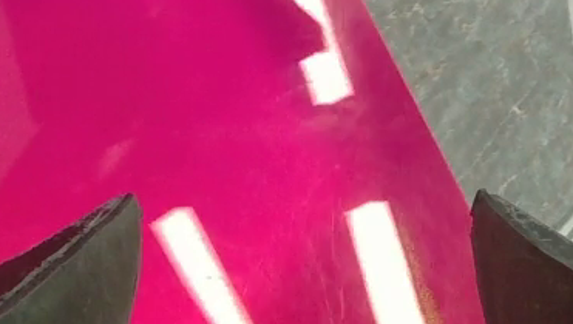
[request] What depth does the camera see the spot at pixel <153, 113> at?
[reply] 12.2 inches.
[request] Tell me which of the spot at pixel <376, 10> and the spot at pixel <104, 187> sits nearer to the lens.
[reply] The spot at pixel <104, 187>.
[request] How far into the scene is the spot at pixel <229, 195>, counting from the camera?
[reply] 13.5 inches.
